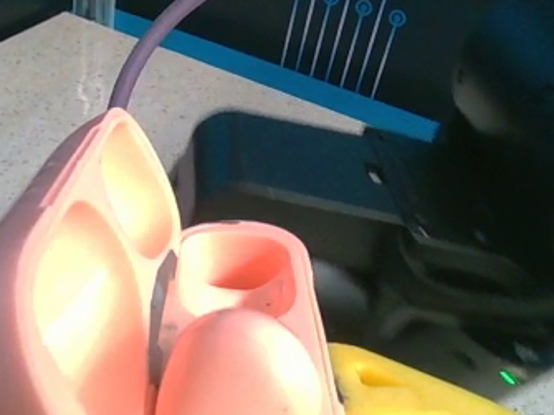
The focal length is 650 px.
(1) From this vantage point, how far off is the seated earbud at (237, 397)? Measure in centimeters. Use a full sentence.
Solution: The range from the camera to the seated earbud at (237, 397) is 5.6 centimeters.
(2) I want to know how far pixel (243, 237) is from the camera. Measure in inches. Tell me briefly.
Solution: The camera is separated from pixel (243, 237) by 3.8 inches.
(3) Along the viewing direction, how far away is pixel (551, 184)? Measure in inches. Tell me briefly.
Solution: In camera coordinates, pixel (551, 184) has a depth of 5.8 inches.
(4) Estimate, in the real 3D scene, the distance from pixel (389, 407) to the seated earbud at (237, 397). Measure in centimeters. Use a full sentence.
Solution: In the real scene, pixel (389, 407) and the seated earbud at (237, 397) are separated by 2.2 centimeters, point to point.
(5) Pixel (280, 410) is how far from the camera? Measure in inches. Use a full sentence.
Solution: The estimated depth of pixel (280, 410) from the camera is 2.2 inches.
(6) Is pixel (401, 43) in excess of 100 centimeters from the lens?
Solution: No.
